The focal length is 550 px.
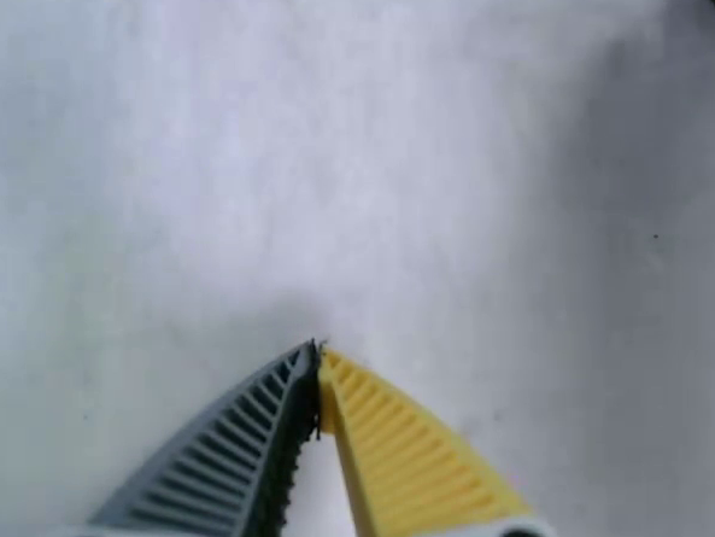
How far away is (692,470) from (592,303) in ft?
0.145

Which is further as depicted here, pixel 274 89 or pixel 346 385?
pixel 274 89

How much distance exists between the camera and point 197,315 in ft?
0.439

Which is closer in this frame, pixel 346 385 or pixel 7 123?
pixel 346 385

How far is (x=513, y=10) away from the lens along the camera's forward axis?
138 mm

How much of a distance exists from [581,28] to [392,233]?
0.227ft

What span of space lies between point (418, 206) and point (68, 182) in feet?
0.290

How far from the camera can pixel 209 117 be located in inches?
5.41

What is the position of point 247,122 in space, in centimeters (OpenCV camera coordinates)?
(-2.8, -3.7, 13.7)

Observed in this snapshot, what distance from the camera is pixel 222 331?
0.133 m

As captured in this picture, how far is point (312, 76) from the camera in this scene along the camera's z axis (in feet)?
0.452

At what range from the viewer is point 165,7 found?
5.49 inches

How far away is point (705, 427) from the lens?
13.0 centimetres

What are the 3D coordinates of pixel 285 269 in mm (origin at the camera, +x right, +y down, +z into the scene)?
(-18, 0, 134)

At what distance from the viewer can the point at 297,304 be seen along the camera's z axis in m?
0.133

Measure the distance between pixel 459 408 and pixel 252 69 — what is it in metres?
0.098

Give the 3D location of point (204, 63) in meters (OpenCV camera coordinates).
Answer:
(-0.039, -0.052, 0.138)

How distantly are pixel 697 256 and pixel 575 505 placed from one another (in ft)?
0.214

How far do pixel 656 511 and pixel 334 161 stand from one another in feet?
0.367

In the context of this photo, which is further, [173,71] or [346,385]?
[173,71]

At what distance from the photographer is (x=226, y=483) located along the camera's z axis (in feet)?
0.284
